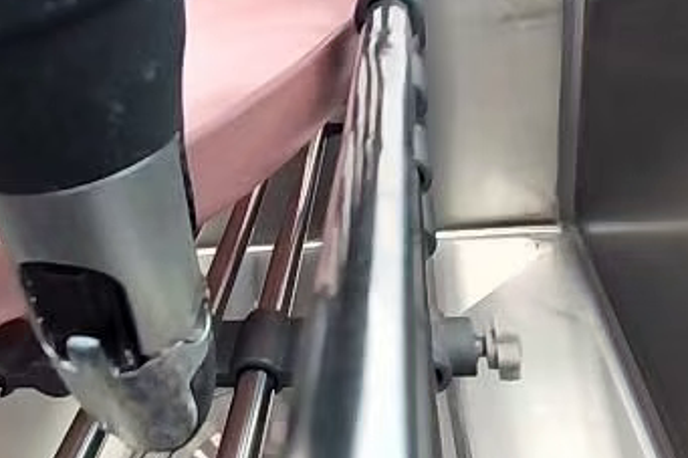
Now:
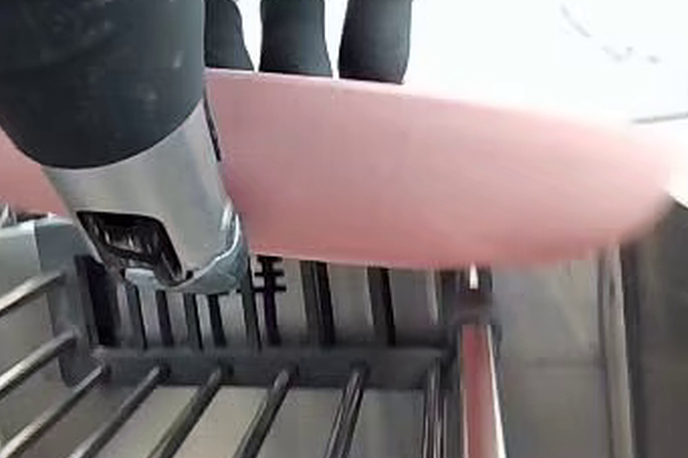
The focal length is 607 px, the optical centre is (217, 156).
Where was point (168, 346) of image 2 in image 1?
hidden
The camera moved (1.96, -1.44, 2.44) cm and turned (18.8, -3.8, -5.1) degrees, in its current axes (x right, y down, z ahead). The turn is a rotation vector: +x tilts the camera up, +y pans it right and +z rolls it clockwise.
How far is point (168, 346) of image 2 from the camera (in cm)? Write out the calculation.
Match in image 1: hidden, so can't triangulate
Depth ~ 27.7 cm
